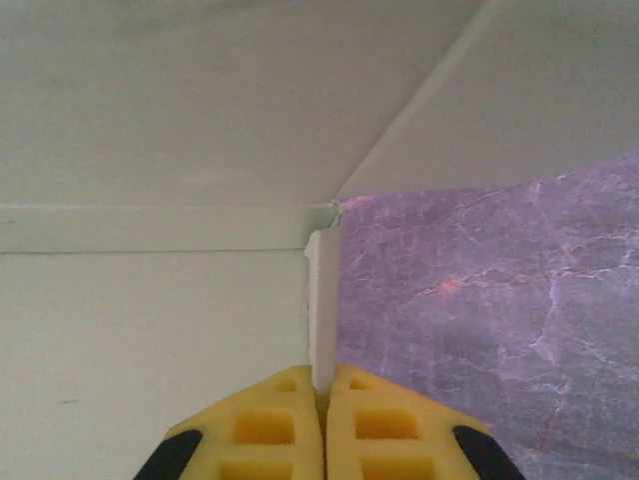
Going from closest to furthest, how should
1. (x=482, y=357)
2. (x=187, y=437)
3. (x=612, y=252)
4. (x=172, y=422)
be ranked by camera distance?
(x=187, y=437), (x=172, y=422), (x=612, y=252), (x=482, y=357)

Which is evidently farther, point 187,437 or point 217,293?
point 217,293

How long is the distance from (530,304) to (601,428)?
66 millimetres

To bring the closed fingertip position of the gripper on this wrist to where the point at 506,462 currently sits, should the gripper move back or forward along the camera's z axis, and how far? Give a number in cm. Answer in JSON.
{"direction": "back", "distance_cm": 3.8}

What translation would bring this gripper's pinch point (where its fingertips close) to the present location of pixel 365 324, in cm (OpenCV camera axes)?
(3.1, 3.0, 19.7)

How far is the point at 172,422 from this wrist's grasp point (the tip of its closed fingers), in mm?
54

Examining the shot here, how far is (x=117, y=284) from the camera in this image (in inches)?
4.82

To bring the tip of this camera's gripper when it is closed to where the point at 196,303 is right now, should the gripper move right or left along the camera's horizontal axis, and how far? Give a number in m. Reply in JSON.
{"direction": "left", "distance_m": 0.040}

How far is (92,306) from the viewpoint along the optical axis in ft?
0.397

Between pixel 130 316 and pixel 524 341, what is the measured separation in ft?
0.656

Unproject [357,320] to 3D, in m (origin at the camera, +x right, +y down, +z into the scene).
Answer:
(0.026, 0.064, 0.297)

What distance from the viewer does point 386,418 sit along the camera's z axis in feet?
0.236

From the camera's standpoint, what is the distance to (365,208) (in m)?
0.332

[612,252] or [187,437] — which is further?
[612,252]

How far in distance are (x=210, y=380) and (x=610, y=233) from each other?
0.213m

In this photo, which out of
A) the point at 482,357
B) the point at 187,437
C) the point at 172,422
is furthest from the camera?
the point at 482,357

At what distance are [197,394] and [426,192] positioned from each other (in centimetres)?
23.5

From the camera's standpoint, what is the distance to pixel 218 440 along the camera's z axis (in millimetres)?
62

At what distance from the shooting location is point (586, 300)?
0.668ft

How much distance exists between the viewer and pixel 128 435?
0.114 m

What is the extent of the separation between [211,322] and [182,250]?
2.4cm

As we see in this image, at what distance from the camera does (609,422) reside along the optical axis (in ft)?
0.593

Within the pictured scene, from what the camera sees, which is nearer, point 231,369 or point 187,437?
point 187,437

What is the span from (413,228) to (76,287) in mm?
225

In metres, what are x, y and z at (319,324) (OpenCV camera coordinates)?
(-0.001, 0.019, 0.085)

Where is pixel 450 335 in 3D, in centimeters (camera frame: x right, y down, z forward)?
(8.0, 6.2, 24.5)

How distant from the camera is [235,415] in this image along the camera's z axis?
0.069 meters
